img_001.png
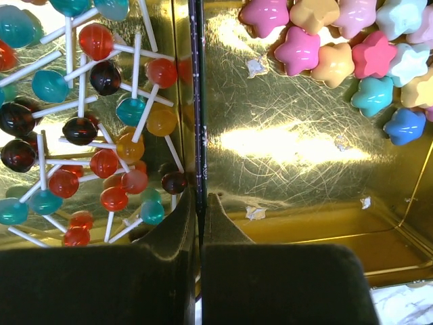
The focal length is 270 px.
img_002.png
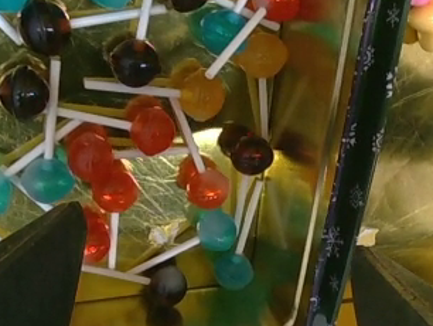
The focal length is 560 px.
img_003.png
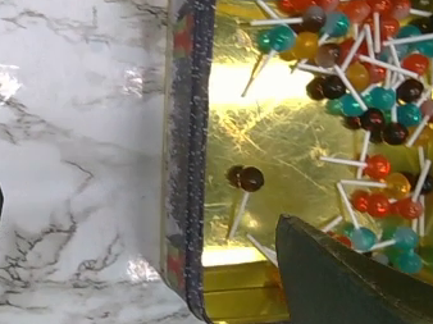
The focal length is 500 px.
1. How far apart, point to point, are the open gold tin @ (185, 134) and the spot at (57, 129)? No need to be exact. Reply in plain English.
Going straight from the open gold tin @ (185, 134) to the spot at (57, 129) covers 7 cm.
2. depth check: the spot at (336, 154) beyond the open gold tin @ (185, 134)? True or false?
True.
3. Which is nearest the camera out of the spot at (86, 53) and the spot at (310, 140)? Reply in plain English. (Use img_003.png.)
Of the spot at (86, 53) and the spot at (310, 140), the one in front from the camera's view is the spot at (86, 53).
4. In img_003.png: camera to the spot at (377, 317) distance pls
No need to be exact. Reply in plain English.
The depth of the spot at (377, 317) is 9 cm.
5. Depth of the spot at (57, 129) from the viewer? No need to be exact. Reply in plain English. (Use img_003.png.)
By my estimate, the spot at (57, 129) is 24 cm from the camera.
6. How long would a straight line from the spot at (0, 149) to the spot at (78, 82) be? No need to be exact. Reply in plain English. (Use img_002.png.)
The spot at (0, 149) and the spot at (78, 82) sit about 3 cm from each other.
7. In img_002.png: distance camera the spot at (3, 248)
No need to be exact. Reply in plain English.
The camera sees the spot at (3, 248) at a depth of 12 cm.
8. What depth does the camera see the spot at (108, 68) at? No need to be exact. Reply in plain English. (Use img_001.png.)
The image puts the spot at (108, 68) at a depth of 13 cm.
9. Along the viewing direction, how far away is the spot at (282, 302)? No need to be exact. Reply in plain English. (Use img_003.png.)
The spot at (282, 302) has a depth from the camera of 27 cm.
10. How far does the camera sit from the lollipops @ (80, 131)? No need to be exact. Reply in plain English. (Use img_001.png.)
From the lens, the lollipops @ (80, 131) are about 13 cm away.
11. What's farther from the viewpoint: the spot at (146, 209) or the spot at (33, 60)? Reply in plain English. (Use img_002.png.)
Given the spot at (146, 209) and the spot at (33, 60), the farther one from the lens is the spot at (146, 209).
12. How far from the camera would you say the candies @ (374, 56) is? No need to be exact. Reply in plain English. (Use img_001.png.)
The image puts the candies @ (374, 56) at a depth of 14 cm.
